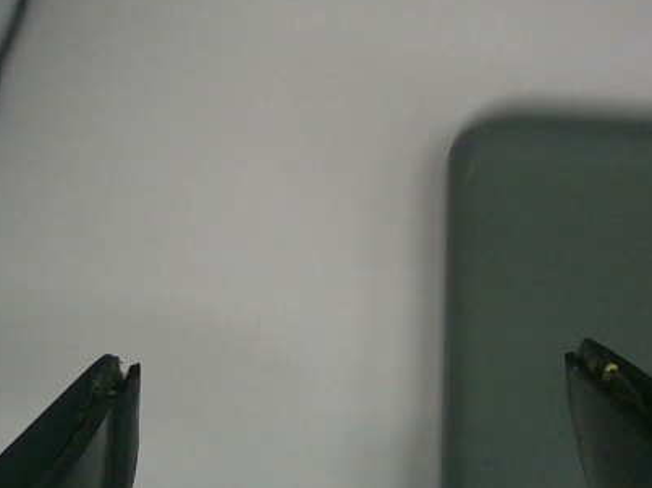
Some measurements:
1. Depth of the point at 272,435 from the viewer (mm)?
225 mm
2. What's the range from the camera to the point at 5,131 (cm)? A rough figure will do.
29 cm
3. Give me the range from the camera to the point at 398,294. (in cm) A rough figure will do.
25 cm
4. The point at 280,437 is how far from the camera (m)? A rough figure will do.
0.22 m
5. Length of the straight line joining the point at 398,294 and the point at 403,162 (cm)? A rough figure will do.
6 cm
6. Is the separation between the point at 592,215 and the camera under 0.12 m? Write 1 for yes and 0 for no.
0
